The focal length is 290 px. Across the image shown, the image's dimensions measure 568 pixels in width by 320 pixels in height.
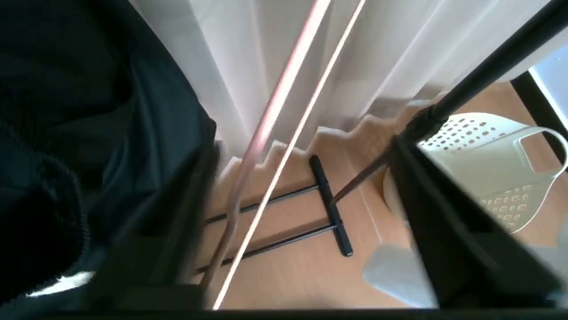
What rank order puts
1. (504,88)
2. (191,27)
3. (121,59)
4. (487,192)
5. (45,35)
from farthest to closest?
(504,88) > (487,192) > (191,27) > (121,59) > (45,35)

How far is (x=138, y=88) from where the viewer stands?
0.328m

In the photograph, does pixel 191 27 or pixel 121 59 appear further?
pixel 191 27

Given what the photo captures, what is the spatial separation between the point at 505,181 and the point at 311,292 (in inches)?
30.72

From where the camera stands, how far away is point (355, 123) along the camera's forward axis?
1.171 metres

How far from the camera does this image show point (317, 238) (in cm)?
113.7

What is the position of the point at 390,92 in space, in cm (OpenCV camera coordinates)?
(39.7, -24.3, 105.7)

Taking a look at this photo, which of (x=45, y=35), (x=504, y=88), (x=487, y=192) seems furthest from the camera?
(x=504, y=88)

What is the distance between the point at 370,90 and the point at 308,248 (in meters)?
0.626

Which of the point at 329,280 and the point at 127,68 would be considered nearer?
the point at 127,68

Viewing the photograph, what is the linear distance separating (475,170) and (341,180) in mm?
507

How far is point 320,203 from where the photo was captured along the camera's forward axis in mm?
1184

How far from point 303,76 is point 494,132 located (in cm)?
70.9

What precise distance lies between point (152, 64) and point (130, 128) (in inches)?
3.07

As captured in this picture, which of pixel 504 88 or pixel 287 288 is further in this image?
pixel 504 88

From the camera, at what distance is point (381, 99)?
1.112 m

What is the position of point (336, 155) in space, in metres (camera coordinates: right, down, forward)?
(0.236, -0.017, 1.252)

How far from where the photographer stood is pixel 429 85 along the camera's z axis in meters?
1.087

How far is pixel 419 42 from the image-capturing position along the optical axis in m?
0.795

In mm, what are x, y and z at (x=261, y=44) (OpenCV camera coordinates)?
(-44, -248, 632)

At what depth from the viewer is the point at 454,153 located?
3.756ft

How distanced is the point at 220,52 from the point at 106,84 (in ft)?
0.885

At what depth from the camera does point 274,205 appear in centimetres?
117.8
